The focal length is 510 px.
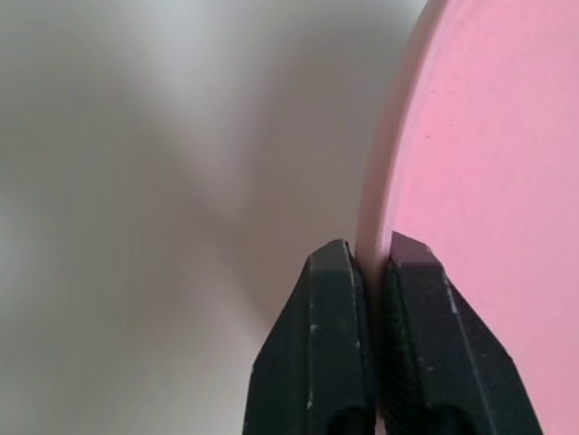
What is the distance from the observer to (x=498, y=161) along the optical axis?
0.132 m

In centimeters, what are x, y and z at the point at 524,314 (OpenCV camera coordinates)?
(7.0, 2.9, 14.6)

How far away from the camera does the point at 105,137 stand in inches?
6.01

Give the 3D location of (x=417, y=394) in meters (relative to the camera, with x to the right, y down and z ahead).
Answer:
(0.016, 0.022, 0.062)

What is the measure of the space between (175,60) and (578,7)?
5.04 inches

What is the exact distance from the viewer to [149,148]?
0.534 ft

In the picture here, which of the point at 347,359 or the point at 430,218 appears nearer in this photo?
the point at 347,359

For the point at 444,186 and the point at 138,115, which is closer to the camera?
the point at 444,186

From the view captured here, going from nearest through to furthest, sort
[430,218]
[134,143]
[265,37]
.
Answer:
[430,218] < [134,143] < [265,37]

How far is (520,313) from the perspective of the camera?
0.144m

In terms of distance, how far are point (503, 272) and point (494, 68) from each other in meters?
0.055

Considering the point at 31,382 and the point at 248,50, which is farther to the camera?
the point at 248,50

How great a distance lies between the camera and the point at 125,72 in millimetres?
163

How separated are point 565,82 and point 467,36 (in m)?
0.046

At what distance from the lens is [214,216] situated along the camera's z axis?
0.569 feet

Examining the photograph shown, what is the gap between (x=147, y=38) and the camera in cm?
17.2

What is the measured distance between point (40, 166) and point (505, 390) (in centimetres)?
12.5

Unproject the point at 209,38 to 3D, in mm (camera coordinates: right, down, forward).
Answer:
(-30, -68, 192)

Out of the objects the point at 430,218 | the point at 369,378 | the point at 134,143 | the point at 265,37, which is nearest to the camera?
the point at 369,378

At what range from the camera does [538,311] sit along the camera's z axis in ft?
0.492

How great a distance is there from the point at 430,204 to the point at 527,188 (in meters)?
0.039

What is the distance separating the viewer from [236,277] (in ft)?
0.568

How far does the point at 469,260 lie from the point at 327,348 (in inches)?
3.02
